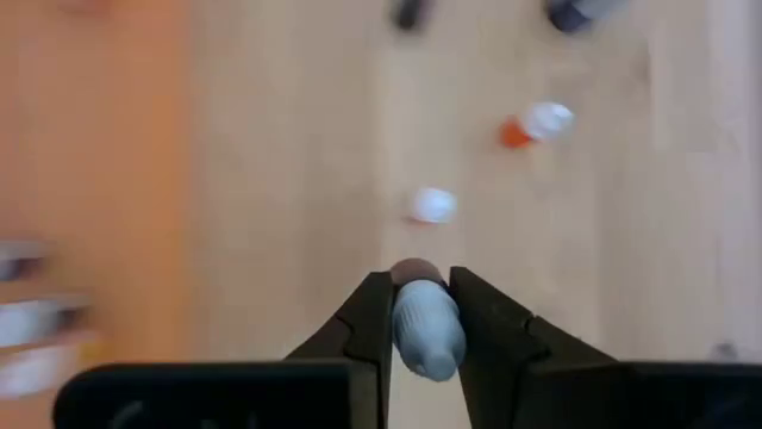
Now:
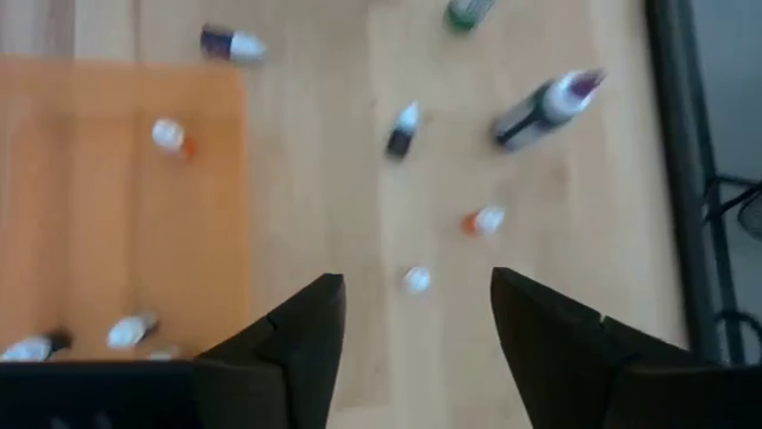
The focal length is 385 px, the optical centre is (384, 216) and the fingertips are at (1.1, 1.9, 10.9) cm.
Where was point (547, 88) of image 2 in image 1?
out of view
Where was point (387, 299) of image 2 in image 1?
[386, 233]
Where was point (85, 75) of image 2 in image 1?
out of view
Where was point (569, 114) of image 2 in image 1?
out of view
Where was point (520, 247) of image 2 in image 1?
[579, 163]
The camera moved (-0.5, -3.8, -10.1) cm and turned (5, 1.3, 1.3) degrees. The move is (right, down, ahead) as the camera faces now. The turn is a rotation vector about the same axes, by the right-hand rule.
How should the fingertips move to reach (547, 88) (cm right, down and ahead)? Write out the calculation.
In image 1: out of view, so can't triangulate
Depth ≈ 27.5 cm
Right of the camera = (x - centre x) · depth / focal length = (547 - 384) · 27.5 / 385 = 11.6 cm
Down from the camera = (y - centre y) · depth / focal length = (88 - 216) · 27.5 / 385 = -9.1 cm
From the fingertips = (right, down, depth) - fingertips = (11.6, -9.1, 27.5) - (1.1, 1.9, 10.9) = (10.5, -11.0, 16.6) cm
Between the fingers? no
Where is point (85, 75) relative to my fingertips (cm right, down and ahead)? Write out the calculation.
In image 1: out of view, so can't triangulate
Depth ≈ 24.5 cm
Right of the camera ≈ -19.3 cm
Down from the camera ≈ -9.1 cm
From the fingertips = (right, down, depth) - fingertips = (-19.3, -9.1, 24.5) - (1.1, 1.9, 10.9) = (-20.4, -11.0, 13.6) cm
Between the fingers? no
